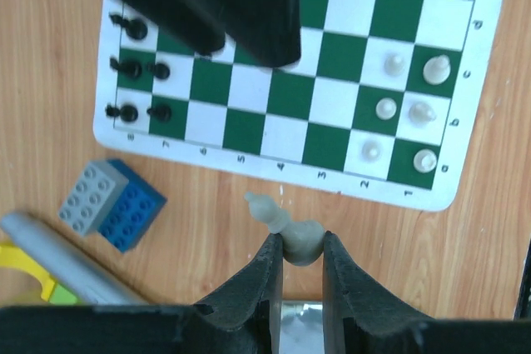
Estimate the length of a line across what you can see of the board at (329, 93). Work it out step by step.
Actual span ≈ 33.8 cm
Endpoints: (97, 78), (477, 103)
Apparent span = √((477 − 97)² + (103 − 78)²) = 381 px
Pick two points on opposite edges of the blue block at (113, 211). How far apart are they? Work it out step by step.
Actual span ≈ 6.4 cm
Endpoints: (98, 230), (142, 179)
Apparent span = √((142 − 98)² + (230 − 179)²) = 67 px
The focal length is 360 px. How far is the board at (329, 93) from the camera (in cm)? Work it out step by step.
Distance from the camera = focal length × actual span / apparent span = 360 × 33.8 / 381 = 31.9 cm
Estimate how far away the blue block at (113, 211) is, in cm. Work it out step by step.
Distance from the camera = focal length × actual span / apparent span = 360 × 6.4 / 67 = 34.4 cm
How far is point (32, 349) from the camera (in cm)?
3.2
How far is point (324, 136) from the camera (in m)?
0.307
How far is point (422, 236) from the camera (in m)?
0.306
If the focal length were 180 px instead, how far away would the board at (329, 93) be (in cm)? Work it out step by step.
Distance from the camera = focal length × actual span / apparent span = 180 × 33.8 / 381 = 16.0 cm
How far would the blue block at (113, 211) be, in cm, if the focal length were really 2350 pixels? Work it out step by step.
Distance from the camera = focal length × actual span / apparent span = 2350 × 6.4 / 67 = 224.5 cm
